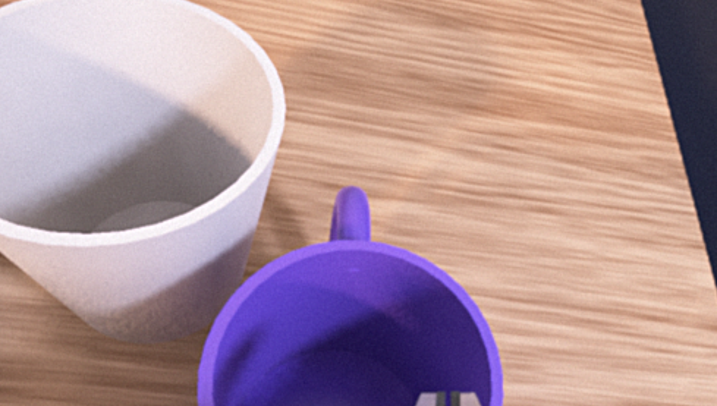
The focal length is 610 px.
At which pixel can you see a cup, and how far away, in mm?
[104, 150], 229 mm

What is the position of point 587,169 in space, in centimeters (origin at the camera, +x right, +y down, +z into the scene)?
(11.7, -1.7, 30.0)

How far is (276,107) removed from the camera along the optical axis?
174 mm

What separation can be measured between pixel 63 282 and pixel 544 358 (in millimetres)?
171

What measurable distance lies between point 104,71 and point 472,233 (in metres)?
0.155

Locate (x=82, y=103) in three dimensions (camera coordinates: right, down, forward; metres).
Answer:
(-0.087, -0.032, 0.212)

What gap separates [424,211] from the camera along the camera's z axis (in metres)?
0.273

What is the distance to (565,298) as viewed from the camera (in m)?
0.257

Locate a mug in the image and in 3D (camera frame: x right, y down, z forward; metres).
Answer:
(333, 381), at (-0.008, 0.064, 0.223)

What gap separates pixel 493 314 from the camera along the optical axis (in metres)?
0.249

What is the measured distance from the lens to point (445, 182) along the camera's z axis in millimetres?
284

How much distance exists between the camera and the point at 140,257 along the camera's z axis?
0.156m

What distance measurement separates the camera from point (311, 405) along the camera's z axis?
0.714 feet

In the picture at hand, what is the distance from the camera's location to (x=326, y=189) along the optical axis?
27.4 cm
